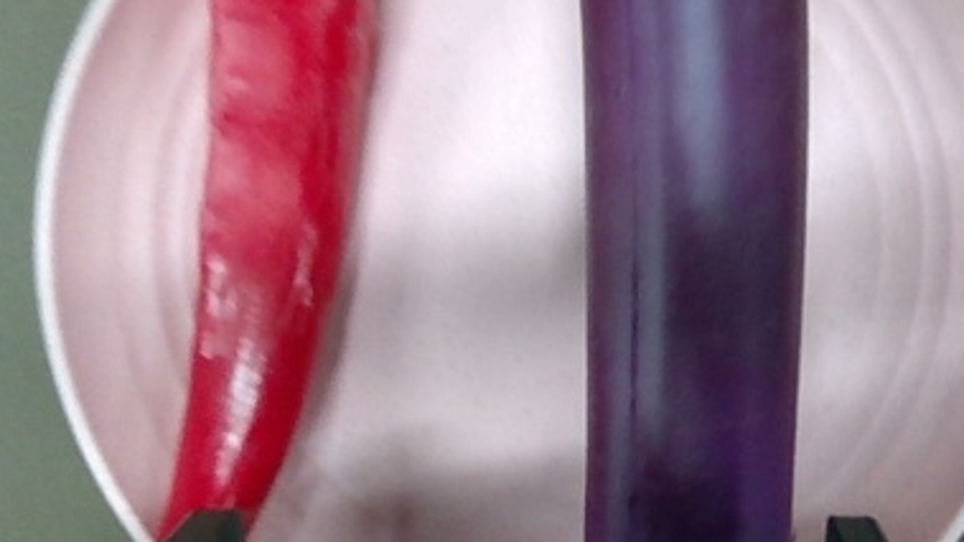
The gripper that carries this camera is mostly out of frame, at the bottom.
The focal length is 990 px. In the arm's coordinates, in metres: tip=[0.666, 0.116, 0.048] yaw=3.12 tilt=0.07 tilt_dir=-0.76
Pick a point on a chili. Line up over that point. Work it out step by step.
Chili: at (275, 192)
Going straight down, the gripper lands at: (564, 440)
Gap right in the image ~ -0.053 m
Gap up in the image ~ 0.056 m
Image right, in the arm's axes = (cos(yaw), sin(yaw)) = (cos(3.12), sin(3.12)) = (-1.000, 0.022)
Image up, in the arm's axes = (-sin(yaw), cos(yaw)) = (-0.022, -1.000)
Move = gap right * image right + gap up * image up = -0.053 * (-1.000, 0.022) + 0.056 * (-0.022, -1.000) = (0.052, -0.057) m
Target = tip + move = (0.666, 0.116) + (0.052, -0.057) = (0.718, 0.059) m
Distance to move = sqrt(0.052**2 + (-0.057)**2) = 0.077 m
Lined up to begin with (within 0.02 m)? 0.077 >= 0.02, so no
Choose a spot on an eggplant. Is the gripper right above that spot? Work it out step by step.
Eggplant: at (690, 176)
Going straight down, the gripper lands at: (564, 440)
Gap right in the image ~ 0.027 m
Gap up in the image ~ 0.059 m
Image right, in the arm's axes = (cos(yaw), sin(yaw)) = (cos(3.12), sin(3.12)) = (-1.000, 0.022)
Image up, in the arm's axes = (-sin(yaw), cos(yaw)) = (-0.022, -1.000)
Move = gap right * image right + gap up * image up = 0.027 * (-1.000, 0.022) + 0.059 * (-0.022, -1.000) = (-0.028, -0.058) m
Target = tip + move = (0.666, 0.116) + (-0.028, -0.058) = (0.638, 0.058) m
Distance to move = sqrt((-0.028)**2 + (-0.058)**2) = 0.064 m
Lined up (within 0.02 m)? 0.064 >= 0.02, so no
